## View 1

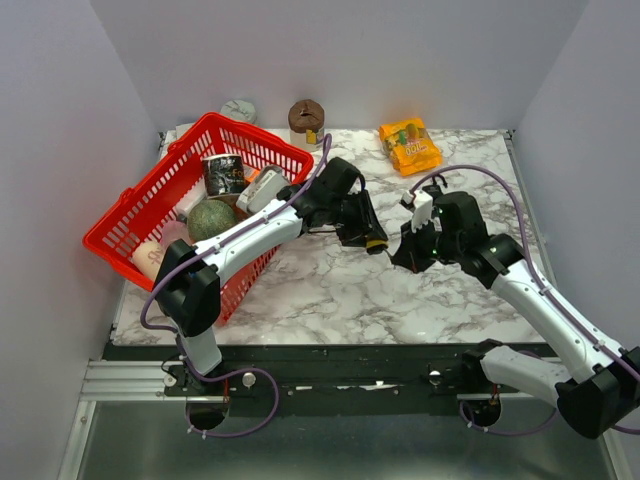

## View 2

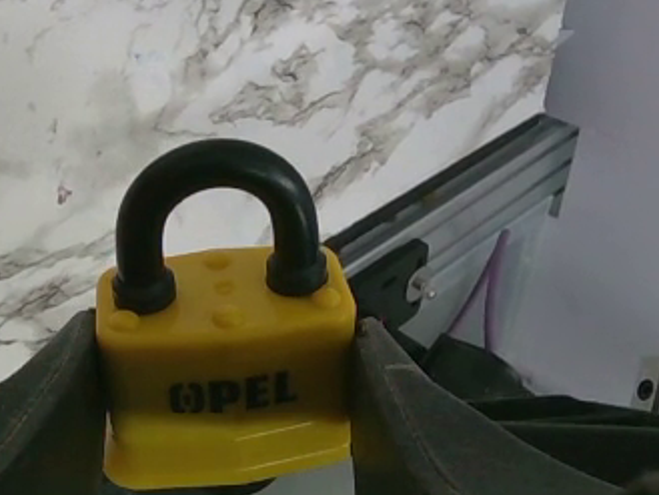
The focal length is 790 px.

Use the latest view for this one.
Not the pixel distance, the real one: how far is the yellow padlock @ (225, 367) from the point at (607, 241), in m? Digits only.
0.635

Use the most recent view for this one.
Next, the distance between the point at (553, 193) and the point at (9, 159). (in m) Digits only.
0.532

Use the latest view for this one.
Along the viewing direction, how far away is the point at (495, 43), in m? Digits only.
0.528

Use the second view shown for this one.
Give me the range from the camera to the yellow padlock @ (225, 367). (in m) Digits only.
0.129

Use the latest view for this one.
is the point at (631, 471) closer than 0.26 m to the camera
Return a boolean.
true

